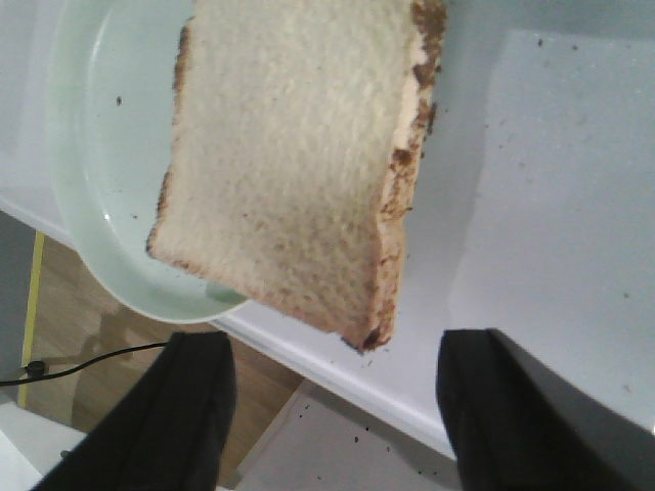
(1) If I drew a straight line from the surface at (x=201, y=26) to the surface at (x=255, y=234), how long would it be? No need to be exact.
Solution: 3 inches
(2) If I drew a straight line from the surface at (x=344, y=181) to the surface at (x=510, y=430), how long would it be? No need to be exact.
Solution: 4 inches
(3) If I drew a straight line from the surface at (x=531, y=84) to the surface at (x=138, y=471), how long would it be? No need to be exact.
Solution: 6 inches
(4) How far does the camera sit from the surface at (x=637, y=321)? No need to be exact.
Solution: 6 inches
